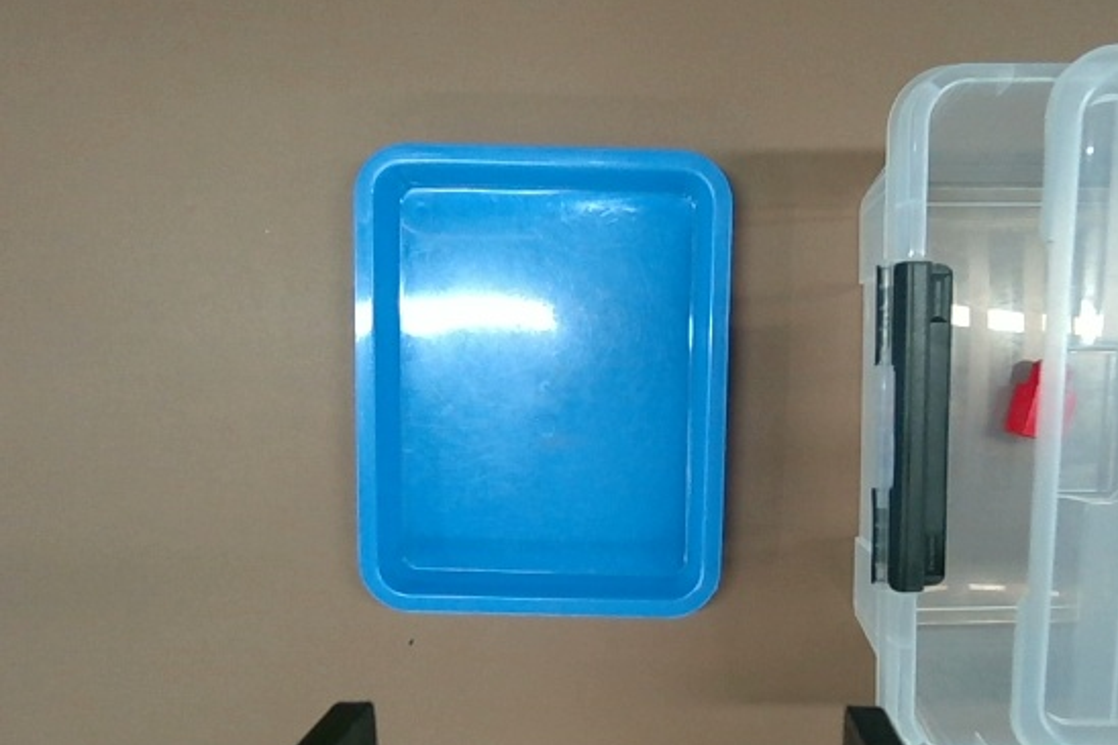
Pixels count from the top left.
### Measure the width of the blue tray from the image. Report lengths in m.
Around 0.263 m, I'd say.

